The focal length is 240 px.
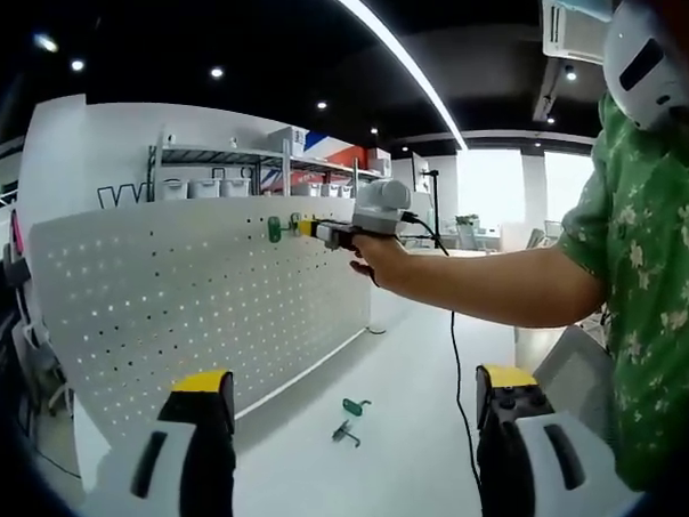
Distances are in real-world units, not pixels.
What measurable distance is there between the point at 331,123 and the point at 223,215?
4421mm

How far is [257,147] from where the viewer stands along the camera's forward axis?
292.2 centimetres

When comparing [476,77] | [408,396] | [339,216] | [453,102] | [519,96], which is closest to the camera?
[408,396]

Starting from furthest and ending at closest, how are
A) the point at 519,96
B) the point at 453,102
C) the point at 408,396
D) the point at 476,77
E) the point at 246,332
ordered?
the point at 453,102, the point at 519,96, the point at 476,77, the point at 408,396, the point at 246,332

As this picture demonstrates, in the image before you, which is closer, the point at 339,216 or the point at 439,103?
the point at 339,216

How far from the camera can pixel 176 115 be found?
6.091 ft

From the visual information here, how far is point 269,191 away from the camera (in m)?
2.877

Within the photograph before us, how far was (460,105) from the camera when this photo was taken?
3.238 m

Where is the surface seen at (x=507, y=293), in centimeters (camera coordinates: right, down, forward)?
(18.7, 4.1, 23.1)

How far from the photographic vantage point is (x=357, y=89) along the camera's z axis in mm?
2969

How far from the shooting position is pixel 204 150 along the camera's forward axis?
184.9cm

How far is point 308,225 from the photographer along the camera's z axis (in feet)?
1.420

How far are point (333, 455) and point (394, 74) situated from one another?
3.658m

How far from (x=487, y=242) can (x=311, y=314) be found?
321.2cm

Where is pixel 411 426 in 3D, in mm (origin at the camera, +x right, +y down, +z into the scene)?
(108, 277, 316)

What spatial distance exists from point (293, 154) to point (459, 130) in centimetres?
321.6

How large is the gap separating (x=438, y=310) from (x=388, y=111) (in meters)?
4.200

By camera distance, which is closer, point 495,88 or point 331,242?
point 331,242

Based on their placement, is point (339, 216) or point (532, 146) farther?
point (532, 146)

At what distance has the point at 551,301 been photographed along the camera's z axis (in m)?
0.195

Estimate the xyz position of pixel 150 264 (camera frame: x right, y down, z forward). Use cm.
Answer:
(-24.3, 0.7, 22.8)

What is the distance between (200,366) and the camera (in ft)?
0.941

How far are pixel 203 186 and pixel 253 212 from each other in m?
1.990
